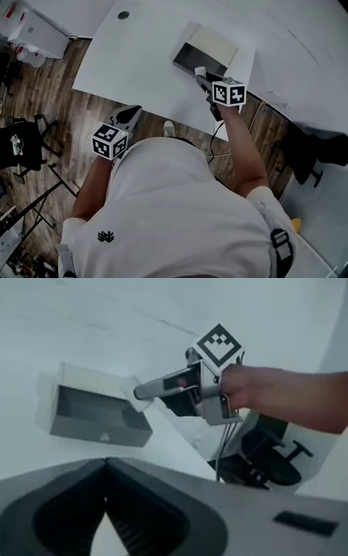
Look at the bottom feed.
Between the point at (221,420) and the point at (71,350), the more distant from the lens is the point at (71,350).
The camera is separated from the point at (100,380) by 0.529 meters.
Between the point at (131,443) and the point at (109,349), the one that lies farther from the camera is the point at (109,349).
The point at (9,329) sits 0.388 meters from the camera.
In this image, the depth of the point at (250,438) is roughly 1.779 meters.
